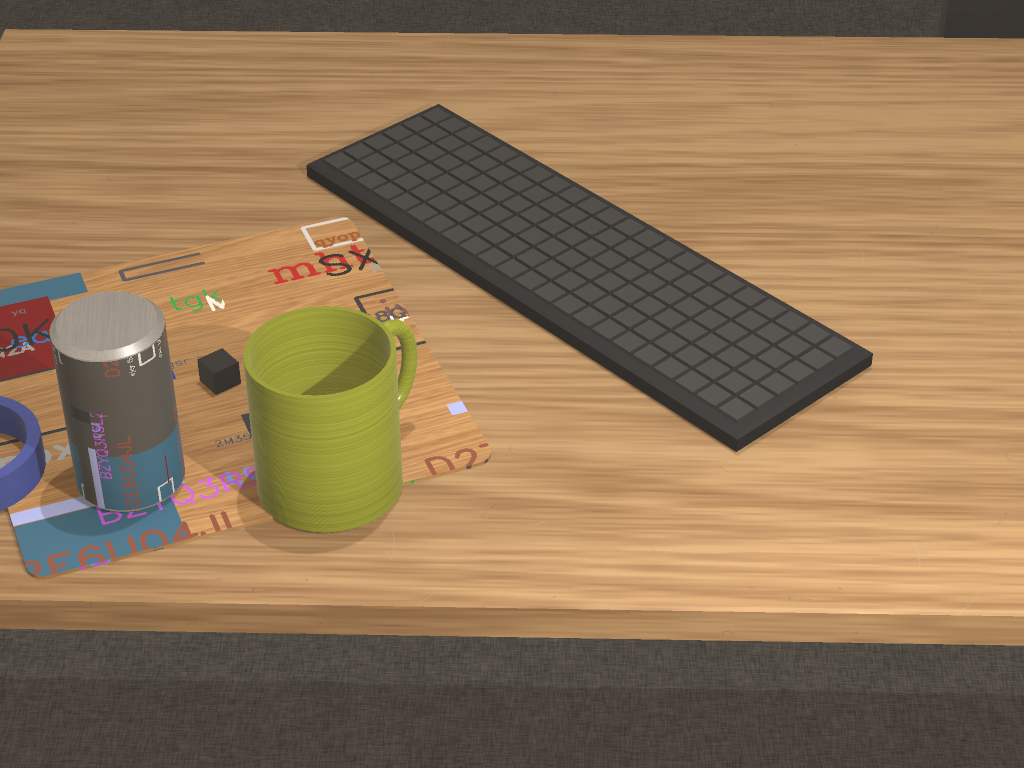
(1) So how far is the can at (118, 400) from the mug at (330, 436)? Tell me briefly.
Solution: Roughly 0.12 metres.
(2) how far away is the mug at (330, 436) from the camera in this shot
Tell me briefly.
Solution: Roughly 1.18 metres.
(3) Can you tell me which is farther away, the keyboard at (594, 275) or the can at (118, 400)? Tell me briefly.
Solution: The keyboard is the farther one.
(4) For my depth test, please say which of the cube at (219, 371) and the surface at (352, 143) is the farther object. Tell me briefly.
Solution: The surface at (352, 143) is further away.
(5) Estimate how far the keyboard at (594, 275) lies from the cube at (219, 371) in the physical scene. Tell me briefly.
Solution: ~0.27 metres
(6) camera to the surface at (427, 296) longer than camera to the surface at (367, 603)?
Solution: yes
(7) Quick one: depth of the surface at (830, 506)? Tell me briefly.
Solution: 1.25 metres from the camera.
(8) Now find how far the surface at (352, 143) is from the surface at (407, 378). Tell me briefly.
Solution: Roughly 0.33 metres.
